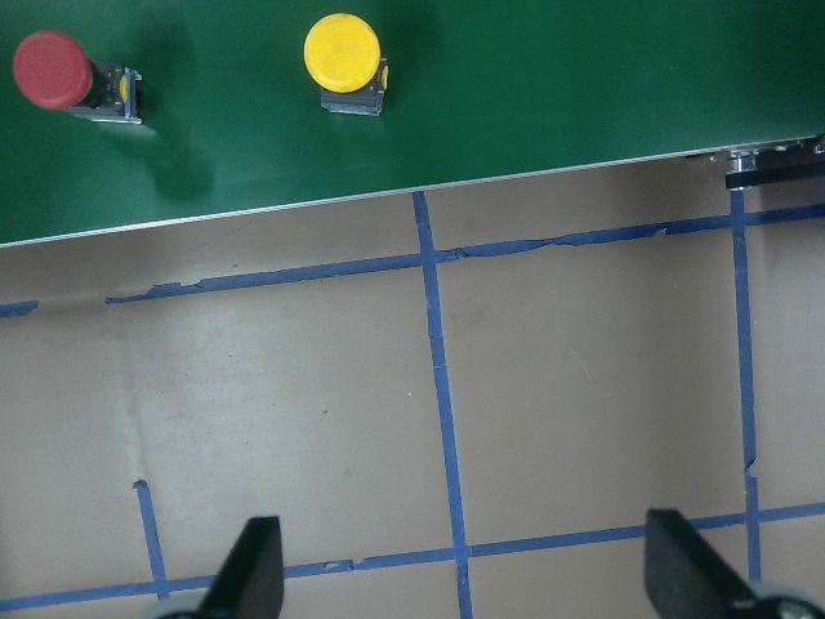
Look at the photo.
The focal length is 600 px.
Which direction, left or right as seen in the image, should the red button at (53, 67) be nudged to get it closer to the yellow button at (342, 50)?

right

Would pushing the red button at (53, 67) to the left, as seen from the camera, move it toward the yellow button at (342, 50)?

no

